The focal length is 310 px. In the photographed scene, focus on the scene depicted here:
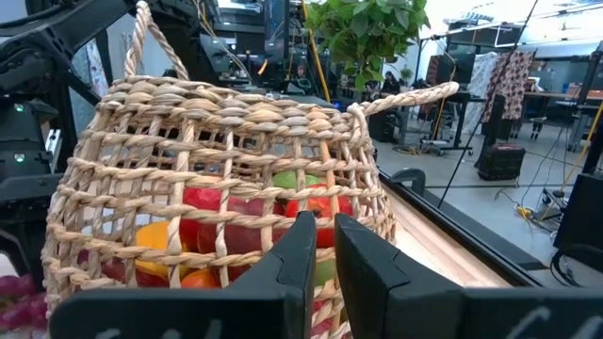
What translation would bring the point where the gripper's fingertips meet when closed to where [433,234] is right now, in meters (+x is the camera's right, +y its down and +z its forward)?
(0.218, 0.088, 0.409)

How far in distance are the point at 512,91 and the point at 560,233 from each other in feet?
10.141

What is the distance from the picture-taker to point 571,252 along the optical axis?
2012 millimetres

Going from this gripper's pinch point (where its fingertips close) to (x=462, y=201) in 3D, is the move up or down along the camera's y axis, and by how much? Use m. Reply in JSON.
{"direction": "down", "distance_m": 0.288}

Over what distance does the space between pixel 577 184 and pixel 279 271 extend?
271.3cm

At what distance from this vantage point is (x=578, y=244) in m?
2.002

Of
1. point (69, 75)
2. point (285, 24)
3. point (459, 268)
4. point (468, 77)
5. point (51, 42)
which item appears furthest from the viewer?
point (468, 77)

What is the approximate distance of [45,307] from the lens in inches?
11.15

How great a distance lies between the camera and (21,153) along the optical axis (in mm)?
257

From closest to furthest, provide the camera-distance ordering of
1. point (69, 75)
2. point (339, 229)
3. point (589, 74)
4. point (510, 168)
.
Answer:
point (339, 229) → point (69, 75) → point (589, 74) → point (510, 168)

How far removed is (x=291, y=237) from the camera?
82 millimetres

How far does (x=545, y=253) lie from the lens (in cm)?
222.4

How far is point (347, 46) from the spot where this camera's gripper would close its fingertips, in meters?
0.555

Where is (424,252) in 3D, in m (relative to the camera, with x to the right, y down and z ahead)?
(0.188, 0.123, 0.458)

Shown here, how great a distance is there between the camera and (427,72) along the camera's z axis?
4843 millimetres

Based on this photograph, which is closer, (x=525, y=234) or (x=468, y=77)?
(x=525, y=234)

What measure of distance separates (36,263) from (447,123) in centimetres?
555.1

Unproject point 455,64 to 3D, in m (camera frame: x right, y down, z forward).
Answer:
(2.423, -1.659, 4.709)

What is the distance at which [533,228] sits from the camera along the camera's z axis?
2.609 meters

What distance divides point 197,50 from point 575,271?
2.623 m

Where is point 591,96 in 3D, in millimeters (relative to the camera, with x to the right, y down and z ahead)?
(2321, -595, 2409)

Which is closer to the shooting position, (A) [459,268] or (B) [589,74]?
(A) [459,268]

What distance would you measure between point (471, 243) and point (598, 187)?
2164 mm

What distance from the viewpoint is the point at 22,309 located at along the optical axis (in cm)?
27.5

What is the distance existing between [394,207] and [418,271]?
57.4 cm

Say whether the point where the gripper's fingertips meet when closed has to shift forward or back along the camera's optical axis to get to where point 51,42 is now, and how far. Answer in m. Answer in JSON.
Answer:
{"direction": "forward", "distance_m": 0.205}

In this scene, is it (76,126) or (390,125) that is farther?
(390,125)
